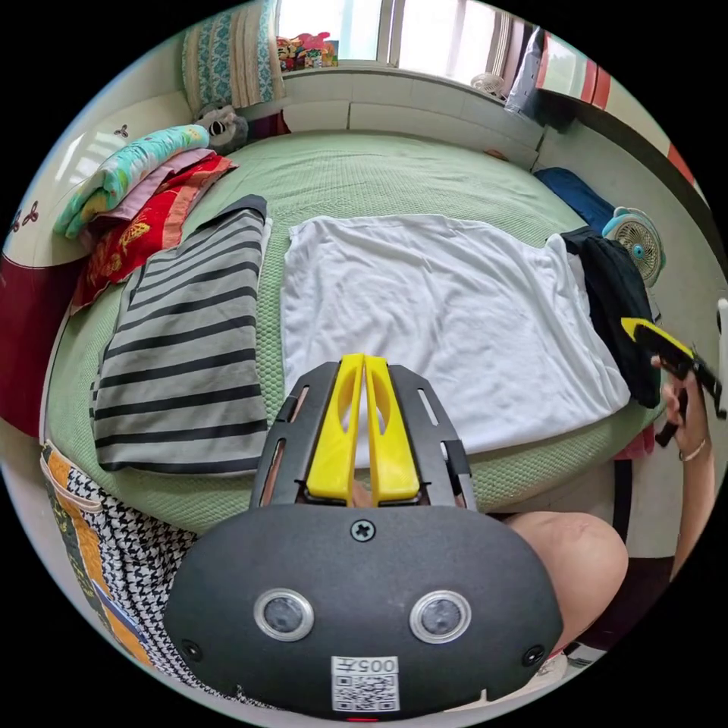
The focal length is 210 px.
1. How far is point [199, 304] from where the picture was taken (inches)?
8.5 inches.
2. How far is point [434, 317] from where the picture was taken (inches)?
11.2 inches.
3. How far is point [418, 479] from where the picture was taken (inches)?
2.6 inches.
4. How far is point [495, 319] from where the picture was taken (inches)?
11.5 inches.
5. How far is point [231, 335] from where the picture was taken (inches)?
8.4 inches.
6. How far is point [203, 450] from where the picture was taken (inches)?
7.5 inches.
